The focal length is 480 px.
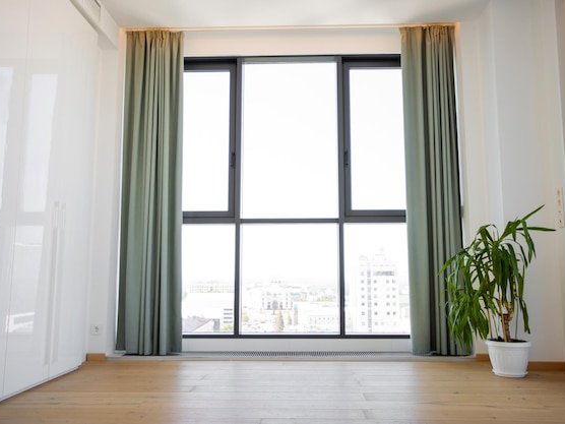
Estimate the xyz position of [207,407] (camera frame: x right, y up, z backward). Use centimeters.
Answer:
(-36, -94, -234)

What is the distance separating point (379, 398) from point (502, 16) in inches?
110

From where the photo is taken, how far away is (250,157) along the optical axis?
4038 mm

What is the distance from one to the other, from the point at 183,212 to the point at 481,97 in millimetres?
2509

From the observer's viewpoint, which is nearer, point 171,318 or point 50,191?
point 50,191

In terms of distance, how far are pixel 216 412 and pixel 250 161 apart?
224 centimetres

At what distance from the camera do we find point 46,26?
2.88m

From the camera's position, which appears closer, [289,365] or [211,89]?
[289,365]

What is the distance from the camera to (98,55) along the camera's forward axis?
146 inches

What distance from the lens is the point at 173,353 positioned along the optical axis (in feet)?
12.0

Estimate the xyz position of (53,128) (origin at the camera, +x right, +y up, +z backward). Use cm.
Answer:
(-140, 51, -296)

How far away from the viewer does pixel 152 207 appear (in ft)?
12.2

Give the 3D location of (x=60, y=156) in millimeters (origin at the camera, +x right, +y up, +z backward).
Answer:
(-1402, 353, -3059)

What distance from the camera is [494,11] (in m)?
3.48

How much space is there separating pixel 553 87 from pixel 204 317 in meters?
3.06

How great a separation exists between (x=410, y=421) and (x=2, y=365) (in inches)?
78.2

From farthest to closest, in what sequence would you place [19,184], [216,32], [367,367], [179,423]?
[216,32], [367,367], [19,184], [179,423]

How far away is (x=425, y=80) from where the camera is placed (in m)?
3.83

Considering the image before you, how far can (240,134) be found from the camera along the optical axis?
13.1 ft

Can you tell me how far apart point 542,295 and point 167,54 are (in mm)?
3303

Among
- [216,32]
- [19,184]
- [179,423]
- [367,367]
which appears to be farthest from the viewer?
[216,32]

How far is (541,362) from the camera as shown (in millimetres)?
3214
